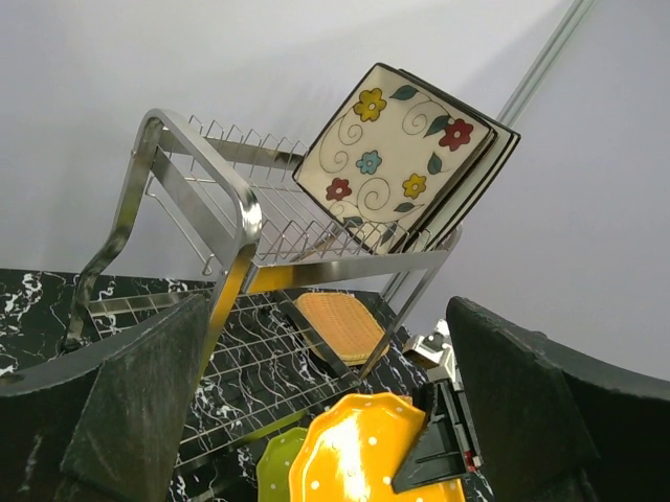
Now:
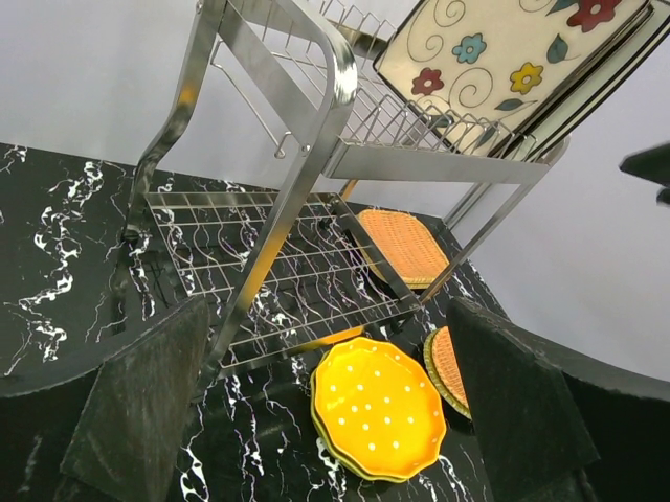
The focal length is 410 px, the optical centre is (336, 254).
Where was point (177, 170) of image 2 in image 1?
[118, 274]
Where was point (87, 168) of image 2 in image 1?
[26, 281]
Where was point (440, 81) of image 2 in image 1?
[348, 188]
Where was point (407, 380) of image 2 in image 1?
hidden
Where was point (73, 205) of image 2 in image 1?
[10, 319]
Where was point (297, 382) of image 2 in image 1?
[244, 474]
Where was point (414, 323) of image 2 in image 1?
hidden
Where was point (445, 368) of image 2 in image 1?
hidden
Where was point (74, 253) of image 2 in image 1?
[10, 369]
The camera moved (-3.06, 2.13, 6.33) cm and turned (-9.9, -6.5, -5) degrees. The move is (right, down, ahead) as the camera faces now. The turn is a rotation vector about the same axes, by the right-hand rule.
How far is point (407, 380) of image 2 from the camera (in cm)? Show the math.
In image 1: hidden, so can't triangulate
Estimated depth ≈ 61.1 cm
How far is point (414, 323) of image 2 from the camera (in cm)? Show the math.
In image 1: hidden, so can't triangulate
Estimated depth ≈ 76.1 cm
